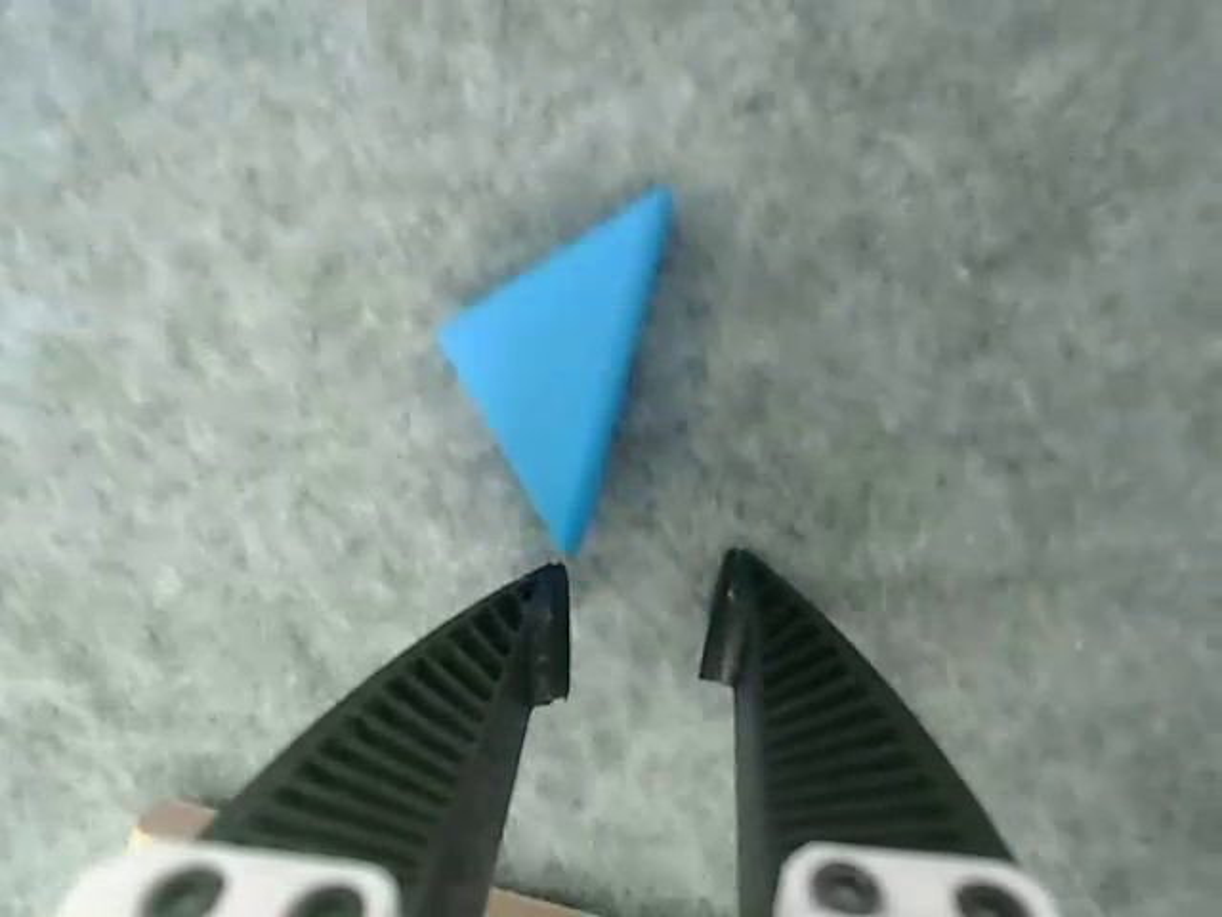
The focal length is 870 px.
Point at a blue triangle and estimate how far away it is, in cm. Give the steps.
Position in the image: (562, 383)
Opposite edges: (443, 325), (631, 375)
Size in pixels = √((631 - 443)² + (375 - 325)²) = 195 px
Real size ≈ 2.5 cm
Distance = focal length · real size / size in pixels = 870 · 2.5 / 195 = 11.2 cm
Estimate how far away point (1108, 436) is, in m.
0.11
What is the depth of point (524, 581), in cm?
11.7
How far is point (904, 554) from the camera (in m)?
0.11
